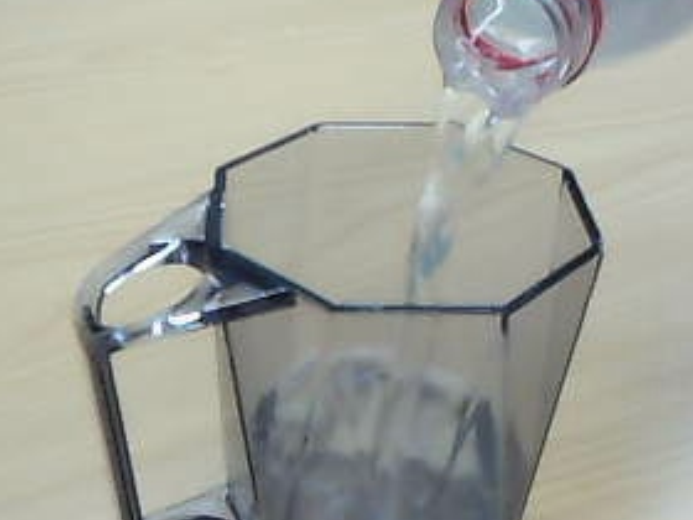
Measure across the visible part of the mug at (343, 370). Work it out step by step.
Physical span ≈ 10.0 cm
Edges: (80, 289), (545, 433)
Span in the image = √((545 - 80)² + (433 - 289)²) = 487 px
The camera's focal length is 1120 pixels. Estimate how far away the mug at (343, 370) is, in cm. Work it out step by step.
Distance = focal length × physical span / span in the image = 1120 × 10.0 / 487 = 23.0 cm
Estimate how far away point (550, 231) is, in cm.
23.6
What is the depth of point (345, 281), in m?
0.27
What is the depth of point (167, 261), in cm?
22.7
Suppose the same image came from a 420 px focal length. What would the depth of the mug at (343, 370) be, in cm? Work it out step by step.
Distance = focal length × physical span / span in the image = 420 × 10.0 / 487 = 8.6 cm
